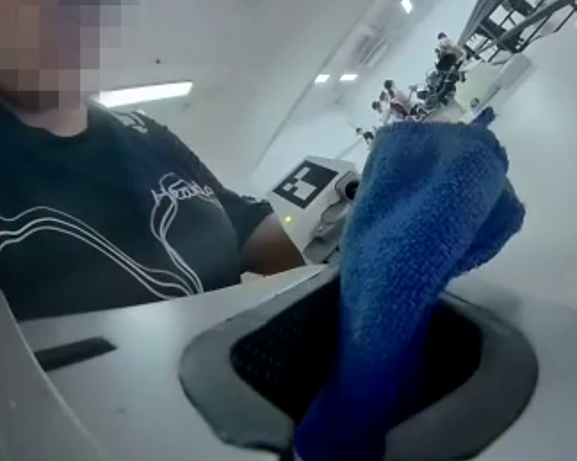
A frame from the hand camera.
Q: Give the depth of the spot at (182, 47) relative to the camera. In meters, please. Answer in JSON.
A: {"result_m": 2.9}
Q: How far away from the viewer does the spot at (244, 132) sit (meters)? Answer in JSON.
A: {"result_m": 4.6}
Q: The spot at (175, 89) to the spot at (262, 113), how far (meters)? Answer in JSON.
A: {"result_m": 1.8}
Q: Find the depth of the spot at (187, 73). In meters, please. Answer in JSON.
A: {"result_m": 3.4}
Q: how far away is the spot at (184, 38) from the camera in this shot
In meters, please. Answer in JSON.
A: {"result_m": 2.8}
